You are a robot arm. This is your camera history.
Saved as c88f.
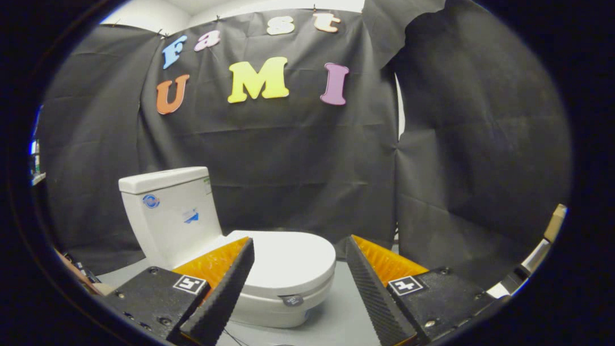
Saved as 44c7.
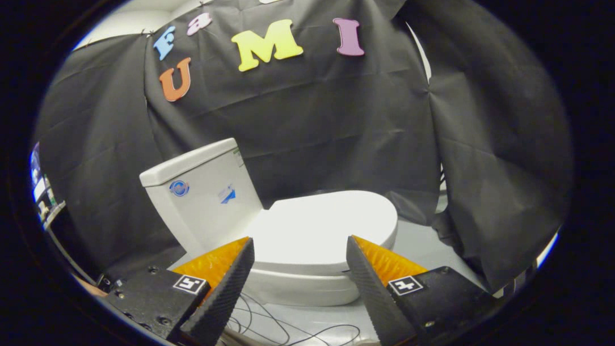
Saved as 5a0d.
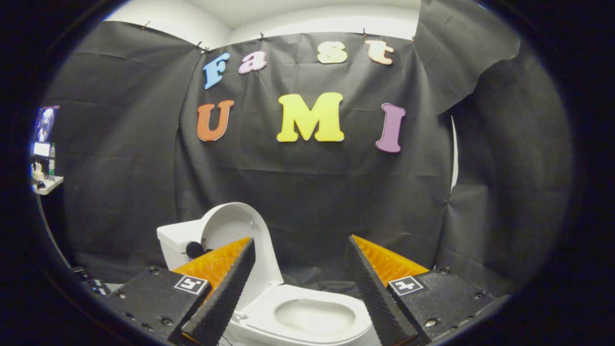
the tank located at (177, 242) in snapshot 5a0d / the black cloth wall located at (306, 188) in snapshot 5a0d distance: 80.4 cm.
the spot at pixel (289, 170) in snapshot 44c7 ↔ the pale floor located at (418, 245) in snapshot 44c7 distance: 95.6 cm.
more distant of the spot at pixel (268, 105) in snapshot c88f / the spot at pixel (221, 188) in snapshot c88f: The spot at pixel (221, 188) in snapshot c88f.
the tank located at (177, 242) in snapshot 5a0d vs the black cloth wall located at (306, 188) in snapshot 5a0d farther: The black cloth wall.
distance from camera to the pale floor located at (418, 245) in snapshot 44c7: 77.1 cm.
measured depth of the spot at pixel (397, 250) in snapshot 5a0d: 91.7 cm.
